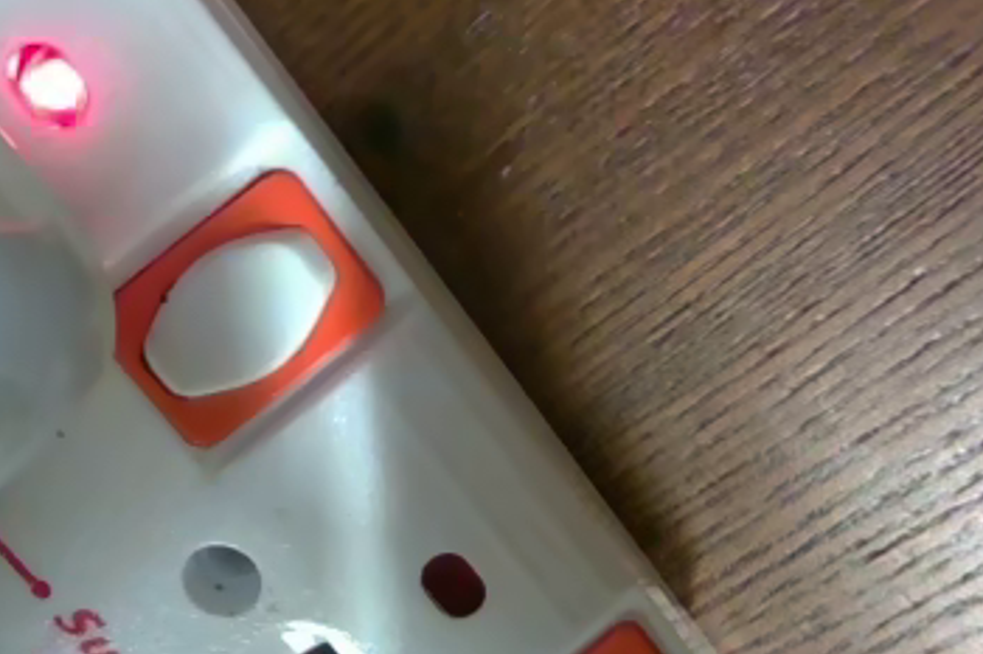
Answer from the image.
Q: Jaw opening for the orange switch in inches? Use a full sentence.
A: The real-world width of the orange switch is close to 0.8 inches.
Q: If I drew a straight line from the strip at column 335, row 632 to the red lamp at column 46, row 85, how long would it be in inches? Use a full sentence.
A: A straight line from the strip to the red lamp would be 2.1 inches long.
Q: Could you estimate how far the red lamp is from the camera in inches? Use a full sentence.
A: The distance from the camera to the red lamp is 2.8 inches.
